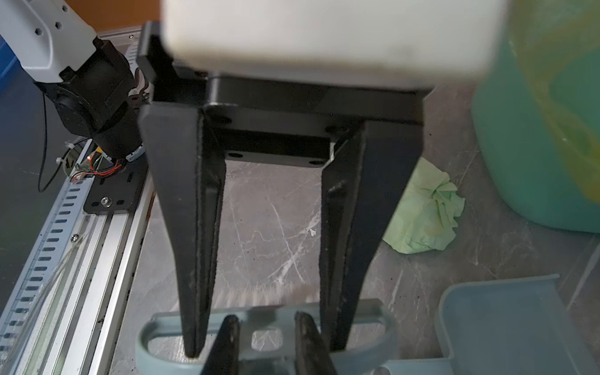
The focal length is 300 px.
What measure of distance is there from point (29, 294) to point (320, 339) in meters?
0.40

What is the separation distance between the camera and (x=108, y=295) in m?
0.32

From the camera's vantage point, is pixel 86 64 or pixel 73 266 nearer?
pixel 86 64

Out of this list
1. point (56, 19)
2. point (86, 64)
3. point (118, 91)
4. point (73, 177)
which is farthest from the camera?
point (73, 177)

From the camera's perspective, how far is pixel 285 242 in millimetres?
329

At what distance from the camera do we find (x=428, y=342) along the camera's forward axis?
0.919ft

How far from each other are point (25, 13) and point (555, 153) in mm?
448

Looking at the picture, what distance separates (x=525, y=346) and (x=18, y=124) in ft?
2.37

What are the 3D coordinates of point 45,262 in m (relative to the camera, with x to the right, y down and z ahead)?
(-0.304, 0.084, 0.336)

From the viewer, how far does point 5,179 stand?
402 millimetres

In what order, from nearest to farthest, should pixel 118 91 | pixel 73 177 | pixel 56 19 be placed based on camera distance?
pixel 56 19, pixel 118 91, pixel 73 177

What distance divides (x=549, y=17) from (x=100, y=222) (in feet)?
1.48

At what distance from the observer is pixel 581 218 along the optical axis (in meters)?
0.29

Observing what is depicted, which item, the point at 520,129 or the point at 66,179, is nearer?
the point at 520,129

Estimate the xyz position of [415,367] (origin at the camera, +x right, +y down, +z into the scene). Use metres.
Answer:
(0.084, 0.125, 0.250)

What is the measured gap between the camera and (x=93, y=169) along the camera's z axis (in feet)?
1.27

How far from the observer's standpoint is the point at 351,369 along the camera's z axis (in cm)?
10.3

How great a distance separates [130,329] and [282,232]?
177mm

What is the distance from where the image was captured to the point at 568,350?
0.896 feet

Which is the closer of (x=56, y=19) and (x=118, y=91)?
(x=56, y=19)

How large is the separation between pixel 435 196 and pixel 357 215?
25.7 cm

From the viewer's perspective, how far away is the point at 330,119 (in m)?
0.10

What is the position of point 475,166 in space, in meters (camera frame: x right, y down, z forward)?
(0.192, -0.024, 0.357)
